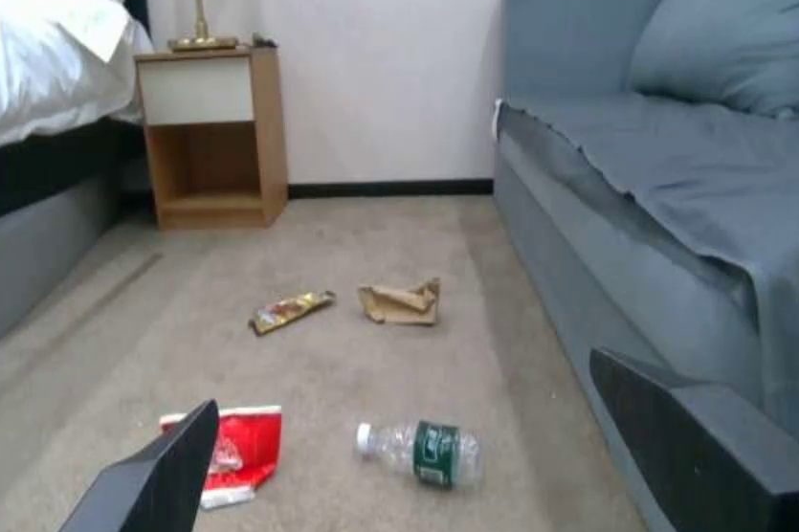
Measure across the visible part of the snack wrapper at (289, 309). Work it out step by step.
Actual size ~ 19.6 cm
Endpoints: (251, 326), (331, 292)
Apparent size = sqrt((331 - 251)**2 + (326 - 292)**2) = 87 px
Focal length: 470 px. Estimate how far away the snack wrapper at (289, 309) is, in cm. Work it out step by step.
Depth = focal length * actual size / apparent size = 470 * 19.6 / 87 = 105.9 cm
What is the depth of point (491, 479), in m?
0.651
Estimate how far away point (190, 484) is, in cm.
10.6
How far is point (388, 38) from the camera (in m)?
1.691
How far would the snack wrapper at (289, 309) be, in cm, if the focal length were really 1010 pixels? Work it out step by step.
Depth = focal length * actual size / apparent size = 1010 * 19.6 / 87 = 227.5 cm
